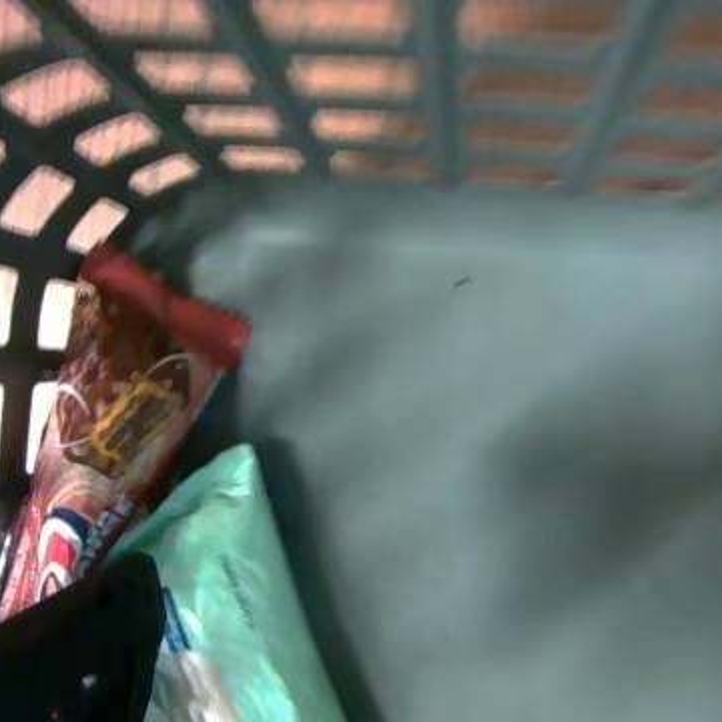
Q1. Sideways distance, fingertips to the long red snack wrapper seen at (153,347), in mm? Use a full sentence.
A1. With respect to the gripper tips, the lateral displacement of the long red snack wrapper seen at (153,347) is 93 mm to the left.

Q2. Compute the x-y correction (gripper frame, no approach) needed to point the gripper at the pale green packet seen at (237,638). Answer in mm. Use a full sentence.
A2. Aligning the claw with the pale green packet seen at (237,638) in the tool frame takes 61 mm to the left and 83 mm down.

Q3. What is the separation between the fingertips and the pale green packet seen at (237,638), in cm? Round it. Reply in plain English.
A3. Straight-line range from the fingertips to the pale green packet seen at (237,638): 12 cm.

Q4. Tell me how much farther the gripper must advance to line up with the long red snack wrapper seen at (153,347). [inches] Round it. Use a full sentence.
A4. Moving straight along its axis, the tool tip reaches the level of the long red snack wrapper seen at (153,347) after 5 in.

